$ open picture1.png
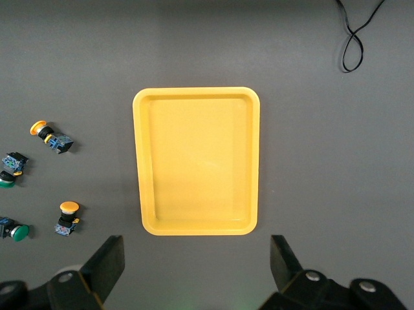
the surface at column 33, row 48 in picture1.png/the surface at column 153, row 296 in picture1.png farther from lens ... the surface at column 153, row 296 in picture1.png
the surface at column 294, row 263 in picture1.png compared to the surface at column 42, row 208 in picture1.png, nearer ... the surface at column 294, row 263 in picture1.png
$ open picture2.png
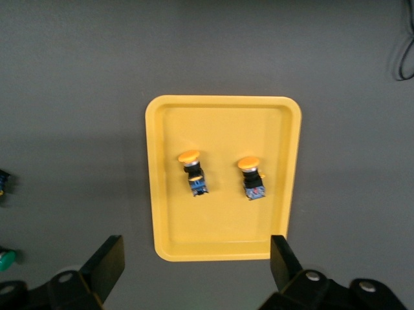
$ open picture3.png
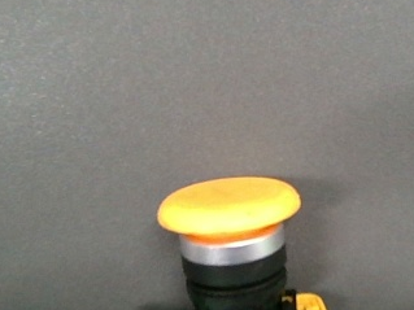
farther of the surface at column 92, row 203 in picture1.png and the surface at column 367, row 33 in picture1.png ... the surface at column 92, row 203 in picture1.png
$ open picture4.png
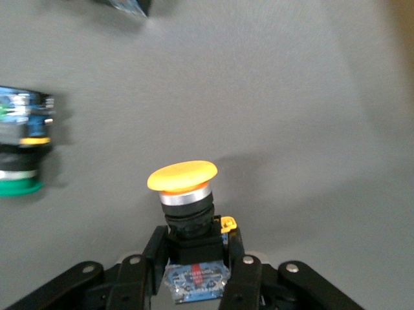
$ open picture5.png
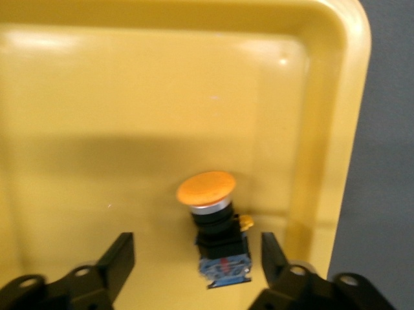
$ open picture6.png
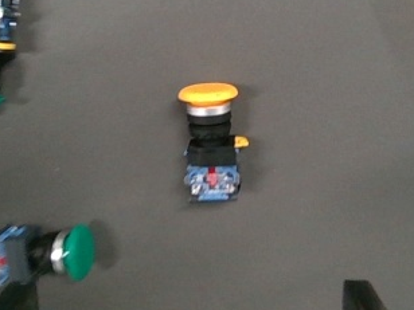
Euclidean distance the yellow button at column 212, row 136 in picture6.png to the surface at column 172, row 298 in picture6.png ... 6 in
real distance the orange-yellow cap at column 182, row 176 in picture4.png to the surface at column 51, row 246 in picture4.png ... 6 in
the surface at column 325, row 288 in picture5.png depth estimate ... 4 in
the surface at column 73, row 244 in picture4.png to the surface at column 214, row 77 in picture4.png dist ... 7 in
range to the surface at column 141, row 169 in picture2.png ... 19 in
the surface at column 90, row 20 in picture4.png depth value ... 7 in
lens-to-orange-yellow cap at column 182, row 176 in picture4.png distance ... 5 in
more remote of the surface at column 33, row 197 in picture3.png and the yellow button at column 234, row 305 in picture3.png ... the surface at column 33, row 197 in picture3.png
